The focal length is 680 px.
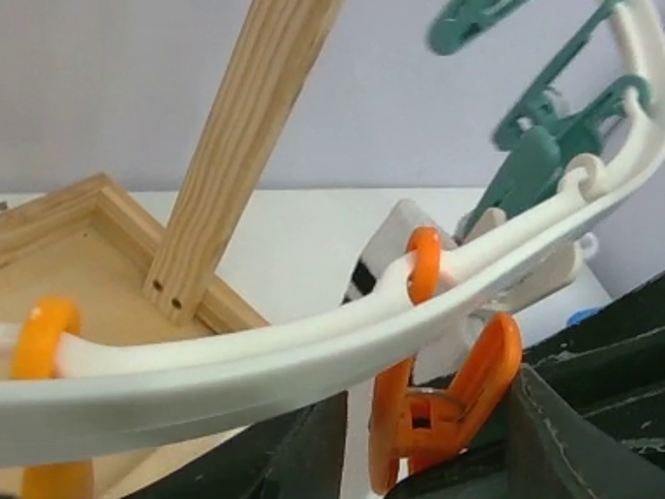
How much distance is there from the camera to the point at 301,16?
40.6cm

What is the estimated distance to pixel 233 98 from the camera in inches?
18.28

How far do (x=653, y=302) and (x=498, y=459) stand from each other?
54 mm

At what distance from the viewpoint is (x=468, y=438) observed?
5.53 inches

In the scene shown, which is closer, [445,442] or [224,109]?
[445,442]

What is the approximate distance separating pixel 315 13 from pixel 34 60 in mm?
266

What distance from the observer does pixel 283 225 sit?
0.744m

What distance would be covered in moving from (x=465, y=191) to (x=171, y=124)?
1.420 ft

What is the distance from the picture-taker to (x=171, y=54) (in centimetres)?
60.2

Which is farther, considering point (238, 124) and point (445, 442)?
point (238, 124)

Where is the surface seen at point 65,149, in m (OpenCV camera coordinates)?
(-0.232, -0.087, 0.635)

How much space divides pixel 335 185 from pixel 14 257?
1.224ft

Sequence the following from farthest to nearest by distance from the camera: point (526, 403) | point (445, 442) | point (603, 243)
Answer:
point (603, 243), point (445, 442), point (526, 403)

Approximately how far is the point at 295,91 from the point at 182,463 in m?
0.264

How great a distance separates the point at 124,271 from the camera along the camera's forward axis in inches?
24.51

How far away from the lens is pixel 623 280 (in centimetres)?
94.1

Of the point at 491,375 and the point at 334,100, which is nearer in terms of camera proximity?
the point at 491,375

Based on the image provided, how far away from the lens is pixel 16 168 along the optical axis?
63.1 centimetres

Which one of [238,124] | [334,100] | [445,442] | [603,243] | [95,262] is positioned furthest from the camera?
[603,243]

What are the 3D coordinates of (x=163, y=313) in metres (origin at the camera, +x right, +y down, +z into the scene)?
(-0.145, 0.056, 0.608)

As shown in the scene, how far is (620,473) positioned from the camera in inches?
3.19

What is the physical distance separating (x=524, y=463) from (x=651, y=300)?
69mm

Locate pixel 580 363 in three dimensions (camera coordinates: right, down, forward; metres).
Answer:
(0.057, 0.026, 0.150)
